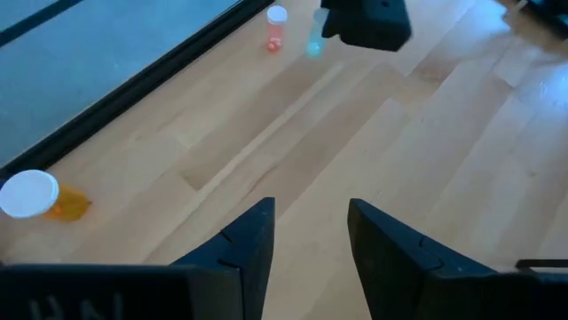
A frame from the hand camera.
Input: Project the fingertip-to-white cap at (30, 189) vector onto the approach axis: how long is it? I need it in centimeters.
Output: 15.5 cm from the fingertips.
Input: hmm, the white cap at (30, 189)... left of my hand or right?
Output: I'd say left.
